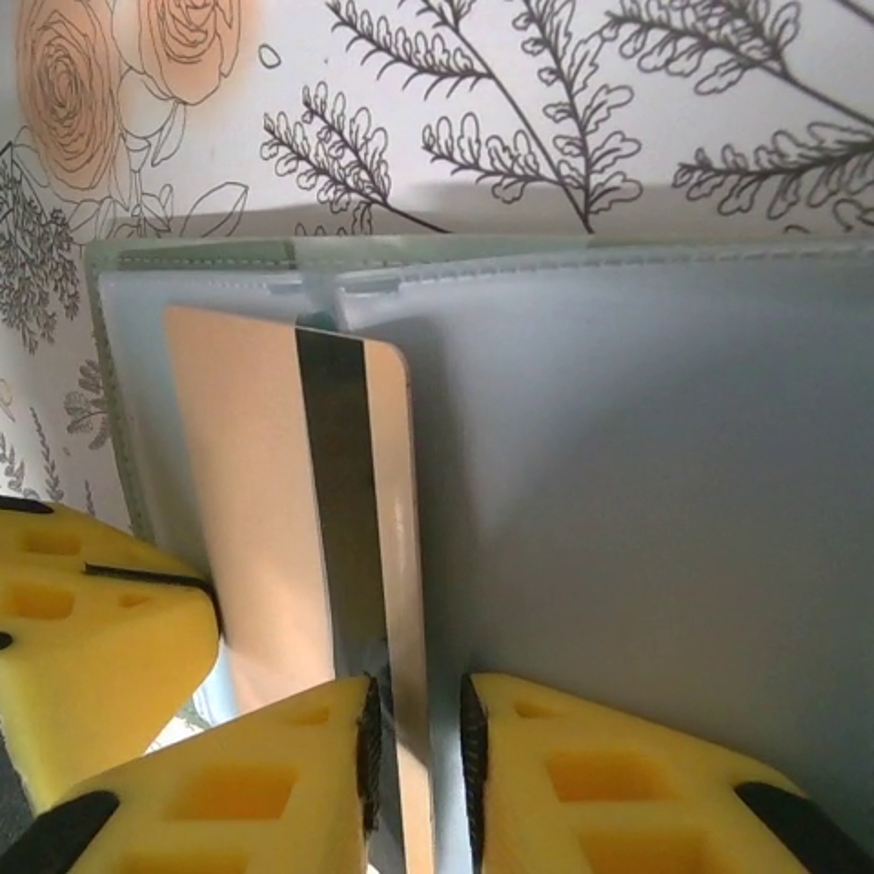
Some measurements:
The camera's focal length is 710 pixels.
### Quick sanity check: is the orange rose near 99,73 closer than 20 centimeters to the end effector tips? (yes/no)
yes

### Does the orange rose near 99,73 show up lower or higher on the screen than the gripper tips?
higher

